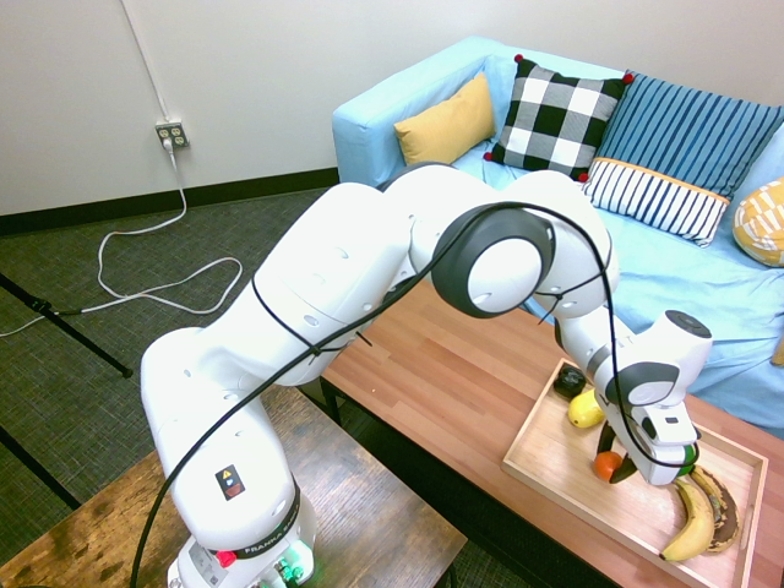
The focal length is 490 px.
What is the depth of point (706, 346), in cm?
68.1
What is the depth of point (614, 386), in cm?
67.5
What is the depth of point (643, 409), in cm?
74.6
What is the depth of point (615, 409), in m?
0.852
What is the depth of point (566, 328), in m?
0.753
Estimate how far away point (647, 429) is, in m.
0.740
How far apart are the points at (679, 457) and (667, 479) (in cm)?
4.3
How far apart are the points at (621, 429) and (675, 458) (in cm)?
11.1
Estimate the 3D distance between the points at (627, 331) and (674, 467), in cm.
22.0
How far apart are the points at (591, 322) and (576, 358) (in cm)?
5.9
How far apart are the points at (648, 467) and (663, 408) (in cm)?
9.8
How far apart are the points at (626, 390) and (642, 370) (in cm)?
3.4
